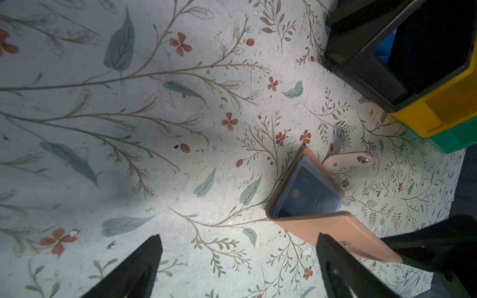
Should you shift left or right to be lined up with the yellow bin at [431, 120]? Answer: right
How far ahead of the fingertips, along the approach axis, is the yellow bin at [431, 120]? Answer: 6.3 inches
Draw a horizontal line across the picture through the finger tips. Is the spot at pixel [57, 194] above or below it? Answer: above
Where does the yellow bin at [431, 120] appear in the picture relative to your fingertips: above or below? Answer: above
